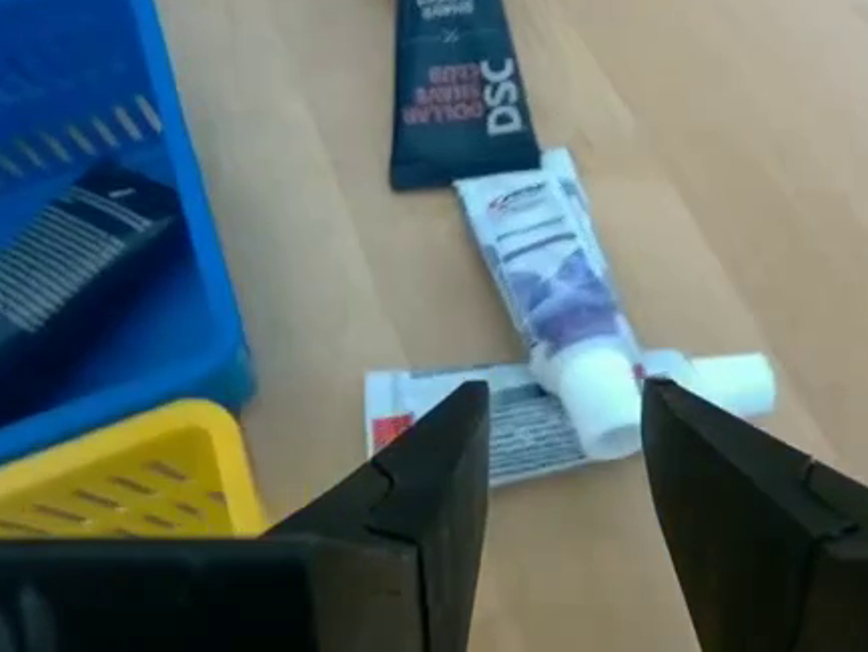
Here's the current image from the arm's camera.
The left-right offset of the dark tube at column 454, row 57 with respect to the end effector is 2.5 cm to the left.
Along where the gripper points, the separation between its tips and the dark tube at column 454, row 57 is 11.5 cm.
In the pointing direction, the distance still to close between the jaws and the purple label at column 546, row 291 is 4.6 cm.
